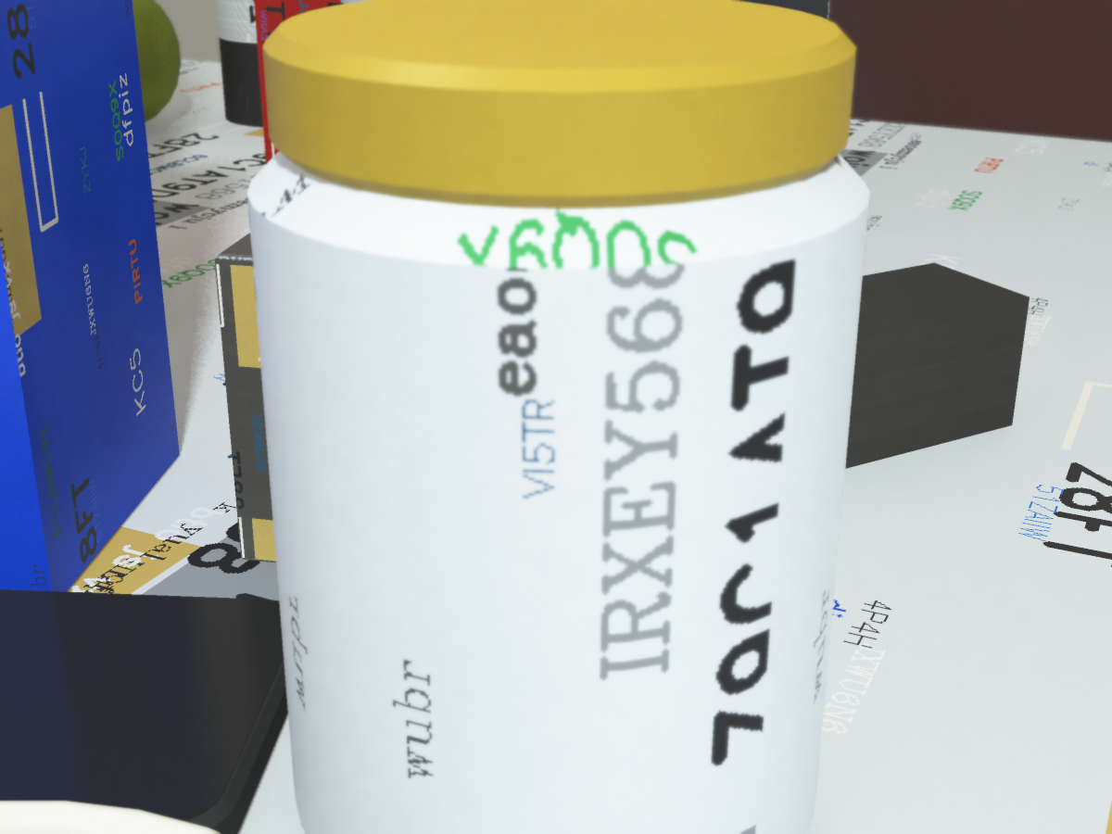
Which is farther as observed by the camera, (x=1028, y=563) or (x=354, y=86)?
(x=1028, y=563)

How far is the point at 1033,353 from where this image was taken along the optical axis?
41.7 cm

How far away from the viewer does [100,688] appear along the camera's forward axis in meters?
0.242

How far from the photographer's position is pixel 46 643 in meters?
0.255

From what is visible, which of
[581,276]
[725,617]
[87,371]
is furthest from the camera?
[87,371]

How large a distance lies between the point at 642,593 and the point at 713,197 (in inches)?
1.84

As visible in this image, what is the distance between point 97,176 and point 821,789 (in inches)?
7.20

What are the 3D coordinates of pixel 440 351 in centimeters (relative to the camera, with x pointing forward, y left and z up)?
(16.0, 1.3, 0.7)

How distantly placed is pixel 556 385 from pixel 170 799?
10.0 cm

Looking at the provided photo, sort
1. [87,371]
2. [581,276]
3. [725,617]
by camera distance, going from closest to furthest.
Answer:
[581,276]
[725,617]
[87,371]

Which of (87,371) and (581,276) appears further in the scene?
(87,371)

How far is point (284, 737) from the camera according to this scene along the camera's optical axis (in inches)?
9.59

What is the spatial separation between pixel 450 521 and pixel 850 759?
0.338ft

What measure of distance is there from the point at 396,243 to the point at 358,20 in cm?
4.1

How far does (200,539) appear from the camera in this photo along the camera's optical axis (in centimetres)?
30.9

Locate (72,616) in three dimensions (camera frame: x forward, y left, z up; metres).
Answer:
(0.263, 0.087, -0.036)

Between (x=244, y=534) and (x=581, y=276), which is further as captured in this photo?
(x=244, y=534)

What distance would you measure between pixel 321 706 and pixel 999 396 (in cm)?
22.5

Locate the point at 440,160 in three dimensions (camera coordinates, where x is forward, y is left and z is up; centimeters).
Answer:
(15.5, 1.2, 2.7)

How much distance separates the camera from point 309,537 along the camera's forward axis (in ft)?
0.602

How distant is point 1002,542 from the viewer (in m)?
0.309

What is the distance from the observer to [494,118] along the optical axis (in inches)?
5.98

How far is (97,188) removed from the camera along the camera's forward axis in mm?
293
